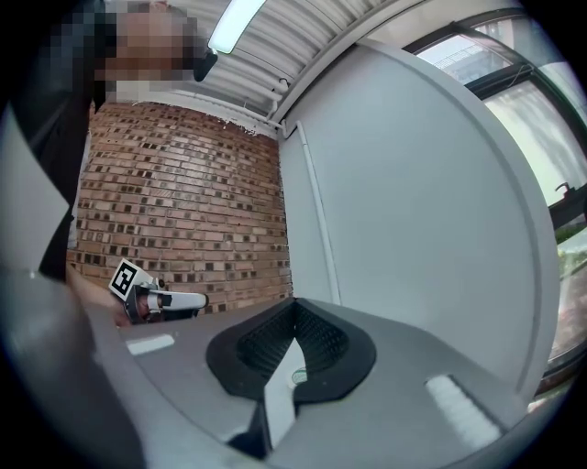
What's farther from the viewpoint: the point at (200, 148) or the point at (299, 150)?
The point at (299, 150)

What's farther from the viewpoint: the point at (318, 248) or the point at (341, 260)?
The point at (318, 248)

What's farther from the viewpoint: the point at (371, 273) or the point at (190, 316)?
The point at (371, 273)

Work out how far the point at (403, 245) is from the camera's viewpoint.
18.8 inches

